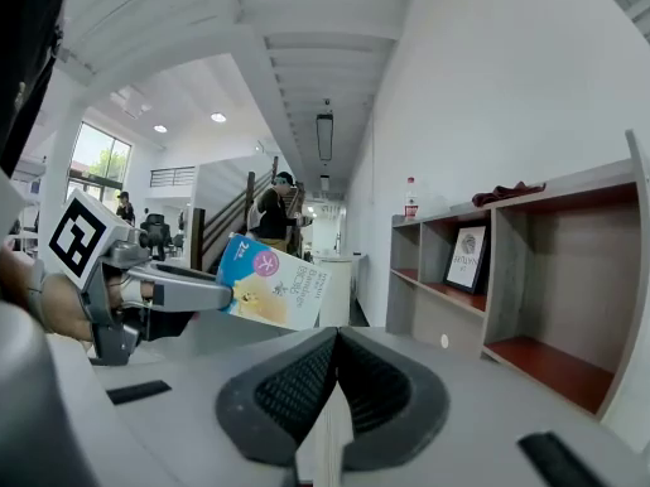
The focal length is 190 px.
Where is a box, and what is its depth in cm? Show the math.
Location: (275, 284)
Edges: (219, 269), (323, 297)
Span in pixels = √((323 − 219)² + (297 − 269)²) = 108 px
Actual span ≈ 12.3 cm
Distance from the camera = focal length × actual span ÷ span in pixels = 190 × 12.3 ÷ 108 = 21.6 cm
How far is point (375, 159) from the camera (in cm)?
192.4
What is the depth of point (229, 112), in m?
3.451
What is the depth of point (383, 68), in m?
1.597
